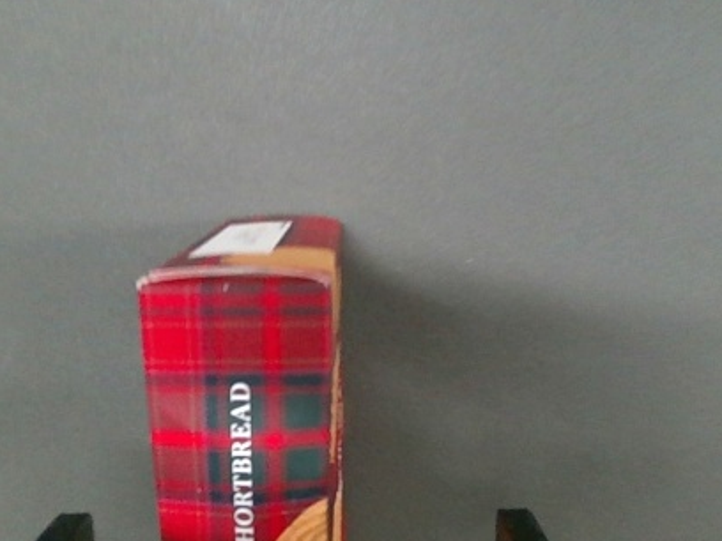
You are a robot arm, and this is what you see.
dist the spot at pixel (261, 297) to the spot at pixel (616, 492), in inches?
Roughly 7.6 in.
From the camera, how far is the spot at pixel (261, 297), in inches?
Roughly 5.6 in.
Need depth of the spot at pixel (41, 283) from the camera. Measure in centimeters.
Roughly 24.5 cm.
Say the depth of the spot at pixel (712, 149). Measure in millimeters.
Roughly 244 mm.
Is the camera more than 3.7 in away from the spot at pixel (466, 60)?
Yes.
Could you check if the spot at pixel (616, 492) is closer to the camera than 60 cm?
Yes.
